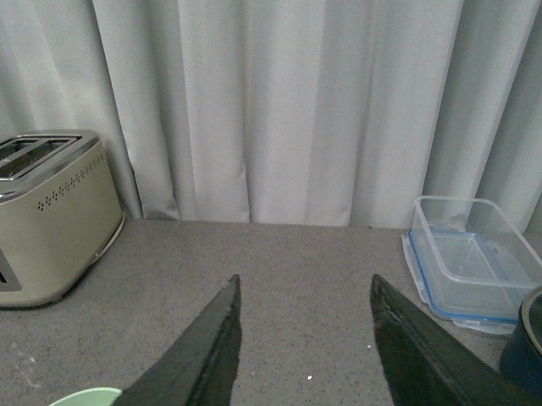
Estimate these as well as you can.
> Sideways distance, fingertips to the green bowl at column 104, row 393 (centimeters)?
14.5 centimeters to the left.
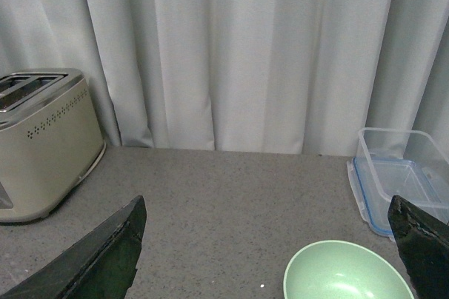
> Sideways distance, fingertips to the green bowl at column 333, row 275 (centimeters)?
11.3 centimeters to the right.
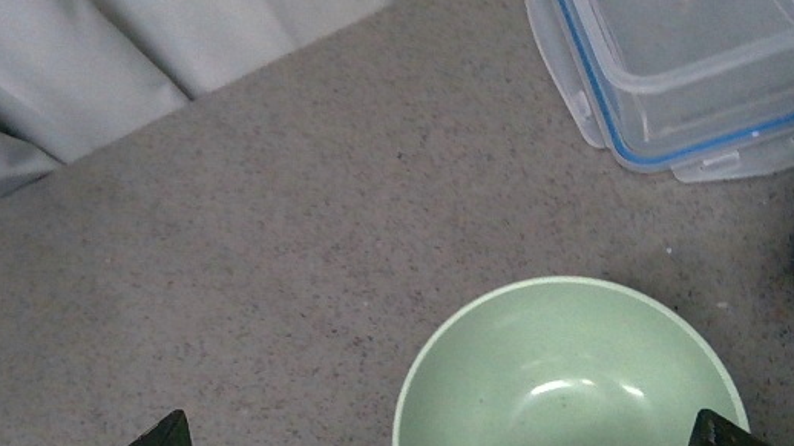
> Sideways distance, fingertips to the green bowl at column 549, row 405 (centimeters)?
7.3 centimeters to the right.
